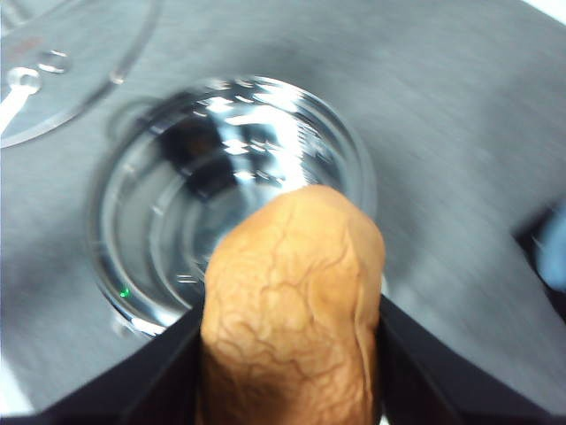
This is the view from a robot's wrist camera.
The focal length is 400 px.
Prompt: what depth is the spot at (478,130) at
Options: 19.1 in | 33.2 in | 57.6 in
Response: 19.1 in

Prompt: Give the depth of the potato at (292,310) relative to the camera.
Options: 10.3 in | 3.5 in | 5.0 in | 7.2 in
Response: 3.5 in

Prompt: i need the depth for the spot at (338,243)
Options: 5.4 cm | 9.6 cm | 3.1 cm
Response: 9.6 cm

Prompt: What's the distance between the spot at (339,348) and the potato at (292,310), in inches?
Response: 0.5 in

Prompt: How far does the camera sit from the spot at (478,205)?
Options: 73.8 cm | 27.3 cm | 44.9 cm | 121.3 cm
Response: 44.9 cm

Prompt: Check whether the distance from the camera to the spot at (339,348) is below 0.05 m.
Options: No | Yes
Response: No

